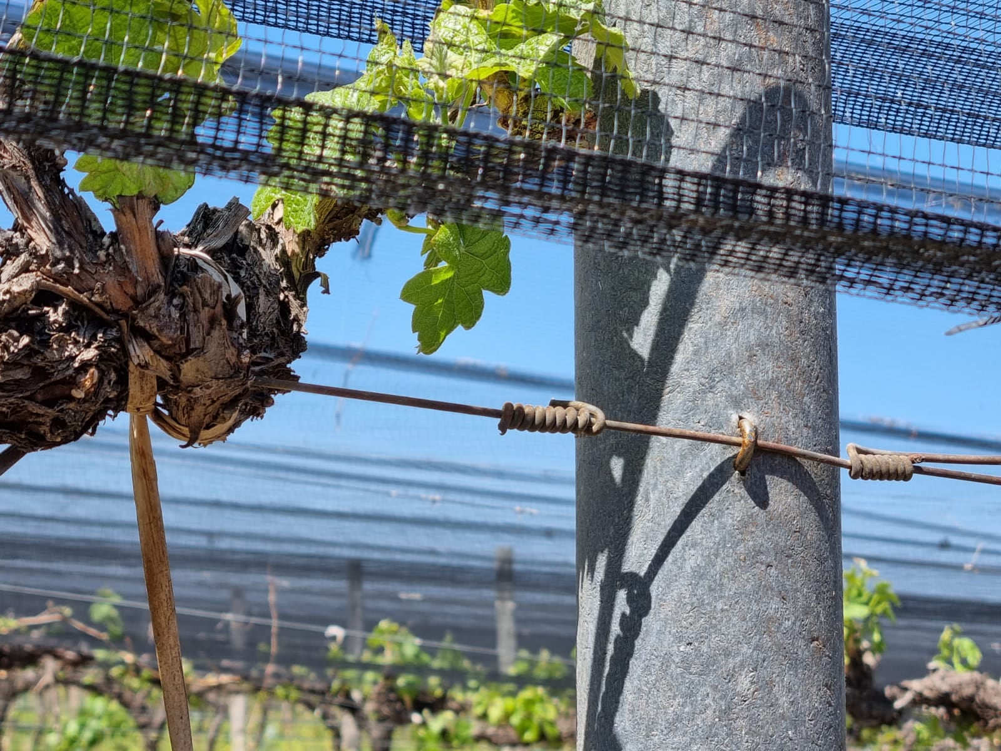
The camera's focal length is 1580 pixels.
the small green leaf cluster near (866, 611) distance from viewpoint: 2.61 m
